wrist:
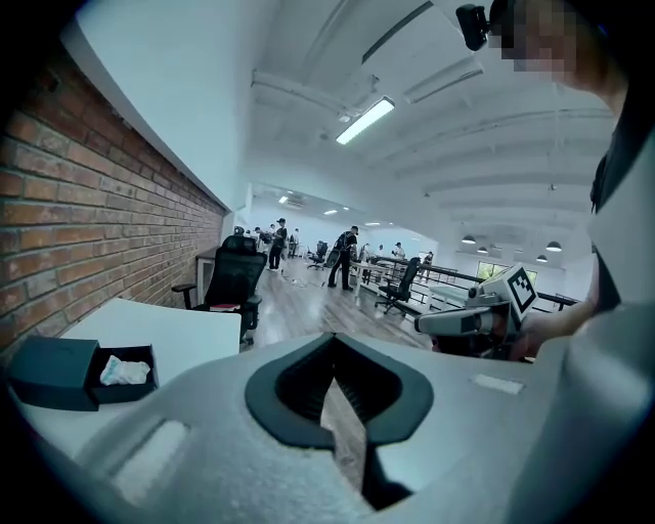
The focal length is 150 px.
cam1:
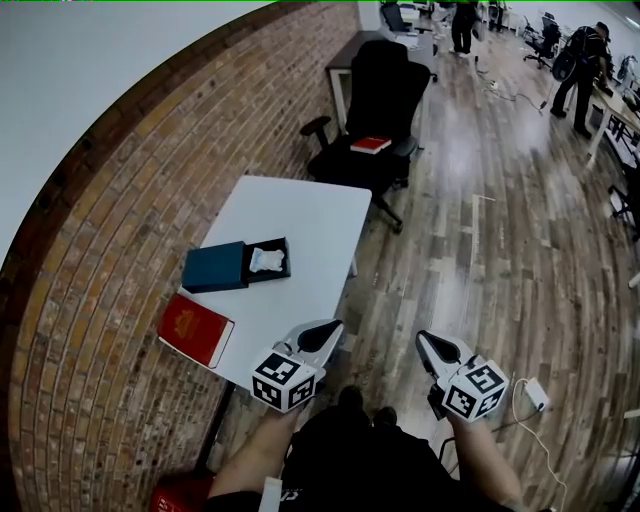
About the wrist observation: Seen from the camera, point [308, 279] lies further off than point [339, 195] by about 2.4 feet.
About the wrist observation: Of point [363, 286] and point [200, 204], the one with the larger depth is point [363, 286].
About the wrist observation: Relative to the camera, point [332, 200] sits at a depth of 11.1 feet.
